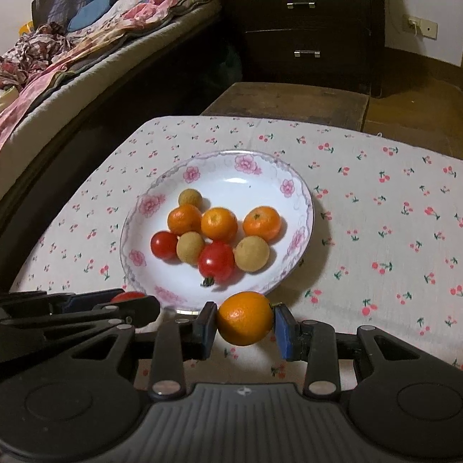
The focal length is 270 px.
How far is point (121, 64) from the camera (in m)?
0.418
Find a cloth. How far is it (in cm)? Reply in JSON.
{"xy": [408, 253], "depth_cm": 21.0}
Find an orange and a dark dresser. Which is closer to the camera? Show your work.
Orange: at (244, 319), depth ≈ 13.0 cm
Dark dresser: at (315, 42), depth ≈ 69.9 cm
Comparison: 13.0 < 69.9
Closer to the camera: orange
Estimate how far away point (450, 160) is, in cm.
24.3
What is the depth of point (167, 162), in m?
0.355
